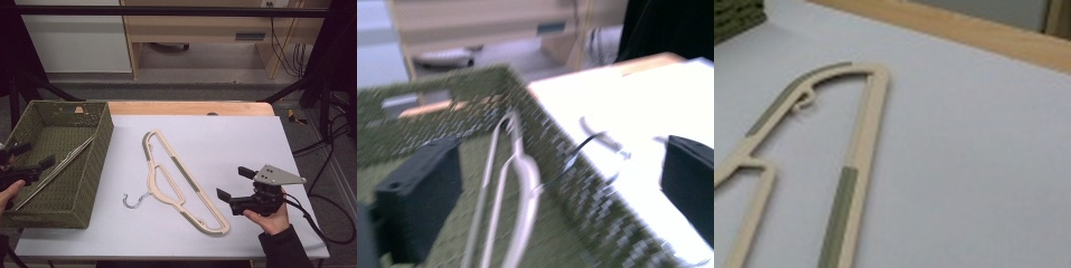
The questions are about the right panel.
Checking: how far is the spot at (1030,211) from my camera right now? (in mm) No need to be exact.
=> 336 mm
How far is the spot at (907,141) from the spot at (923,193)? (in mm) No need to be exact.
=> 54 mm
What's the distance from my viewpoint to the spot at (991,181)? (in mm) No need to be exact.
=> 357 mm
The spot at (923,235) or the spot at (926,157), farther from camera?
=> the spot at (926,157)
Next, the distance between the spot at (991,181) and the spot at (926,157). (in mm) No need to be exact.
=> 43 mm
